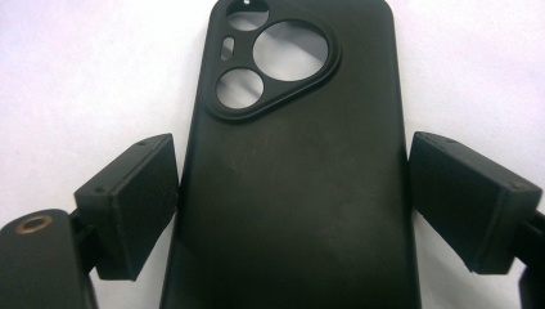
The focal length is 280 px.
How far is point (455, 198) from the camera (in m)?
0.070
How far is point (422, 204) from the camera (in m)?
0.082
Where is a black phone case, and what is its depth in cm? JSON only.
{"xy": [293, 238], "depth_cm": 8.0}
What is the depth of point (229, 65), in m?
0.108
